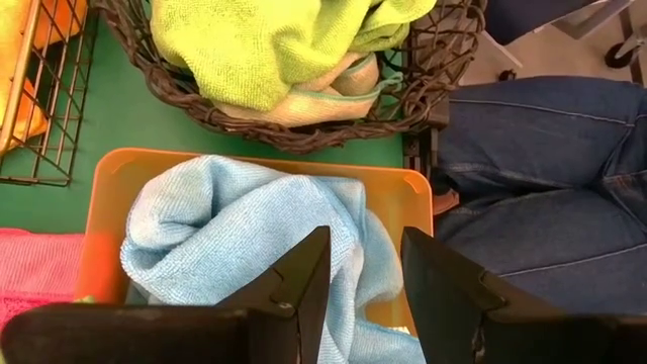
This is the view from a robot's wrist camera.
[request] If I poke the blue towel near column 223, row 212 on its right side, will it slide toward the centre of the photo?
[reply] No
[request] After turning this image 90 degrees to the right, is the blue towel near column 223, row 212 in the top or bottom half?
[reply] Top
